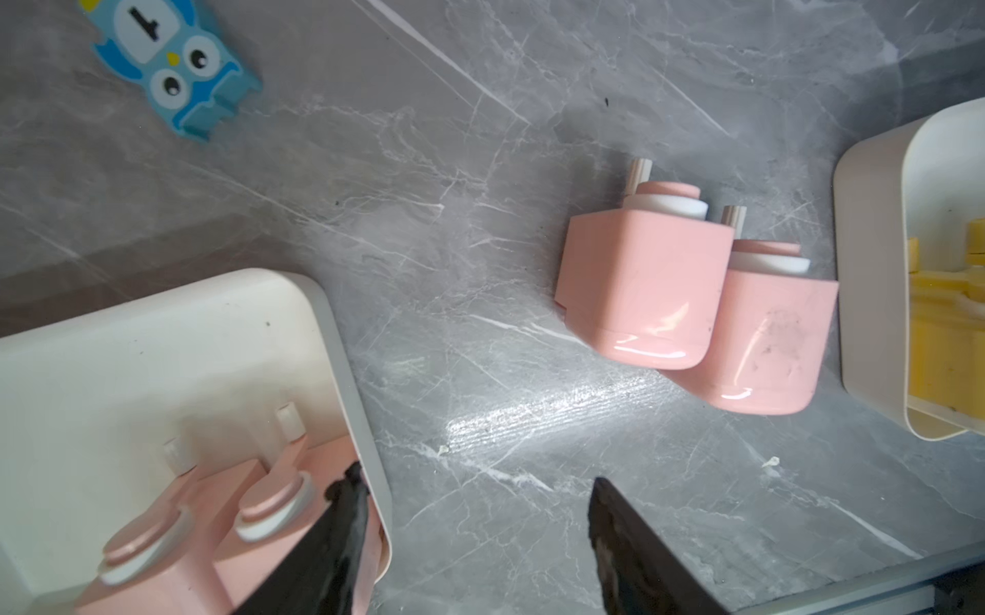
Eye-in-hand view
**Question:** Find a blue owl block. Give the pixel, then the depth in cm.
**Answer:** 170,65, 17.1 centimeters

